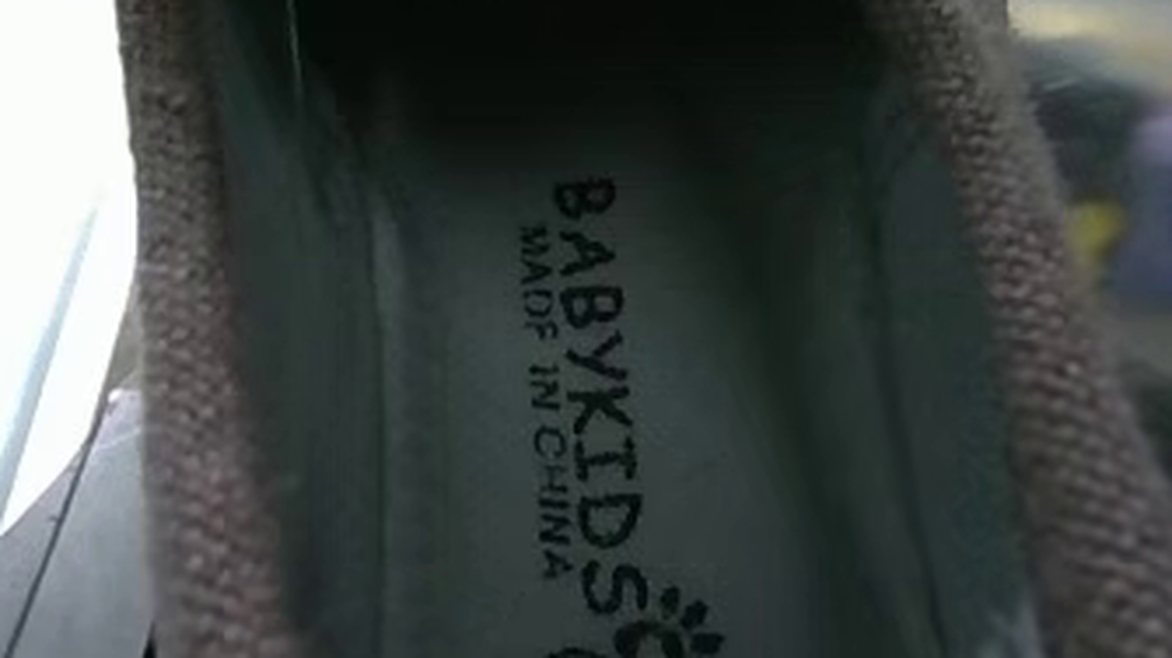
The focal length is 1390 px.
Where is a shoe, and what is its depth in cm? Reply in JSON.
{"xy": [687, 617], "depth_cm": 9.9}
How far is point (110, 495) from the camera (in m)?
0.077
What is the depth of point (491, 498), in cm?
10.2
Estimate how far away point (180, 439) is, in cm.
6.2
